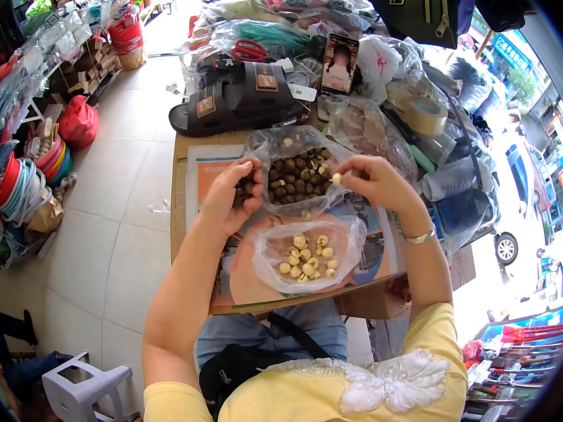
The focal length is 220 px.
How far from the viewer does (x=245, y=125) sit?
388mm

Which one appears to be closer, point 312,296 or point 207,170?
point 312,296

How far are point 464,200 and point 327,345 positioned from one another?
51.1cm

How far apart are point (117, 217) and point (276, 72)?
46.59 inches

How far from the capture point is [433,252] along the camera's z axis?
274 millimetres

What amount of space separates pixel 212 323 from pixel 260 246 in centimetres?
34.6

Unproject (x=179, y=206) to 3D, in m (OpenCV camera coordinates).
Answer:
(-0.173, -0.006, 0.340)

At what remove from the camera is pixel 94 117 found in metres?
1.08

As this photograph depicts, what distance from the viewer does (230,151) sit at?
14.95 inches

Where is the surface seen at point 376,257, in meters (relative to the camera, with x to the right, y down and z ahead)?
(0.170, 0.083, 0.352)

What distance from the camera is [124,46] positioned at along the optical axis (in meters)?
1.18

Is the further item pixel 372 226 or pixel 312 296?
pixel 372 226

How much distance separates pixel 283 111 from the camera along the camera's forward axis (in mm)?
397

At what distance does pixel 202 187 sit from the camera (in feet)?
1.15

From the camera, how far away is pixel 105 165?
1.11m

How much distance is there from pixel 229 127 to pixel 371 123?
0.28 m

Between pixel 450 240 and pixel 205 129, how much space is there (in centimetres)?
58.6

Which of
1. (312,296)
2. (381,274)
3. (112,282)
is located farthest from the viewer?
(112,282)

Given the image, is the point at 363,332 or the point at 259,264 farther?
the point at 363,332

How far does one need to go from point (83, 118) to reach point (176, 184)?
1.48m

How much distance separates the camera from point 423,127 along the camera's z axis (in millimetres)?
394

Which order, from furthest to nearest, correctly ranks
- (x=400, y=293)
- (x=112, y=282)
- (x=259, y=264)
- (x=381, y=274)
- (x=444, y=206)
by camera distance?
(x=112, y=282) → (x=400, y=293) → (x=444, y=206) → (x=381, y=274) → (x=259, y=264)

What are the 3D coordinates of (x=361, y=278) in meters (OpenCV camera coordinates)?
(0.136, 0.115, 0.336)
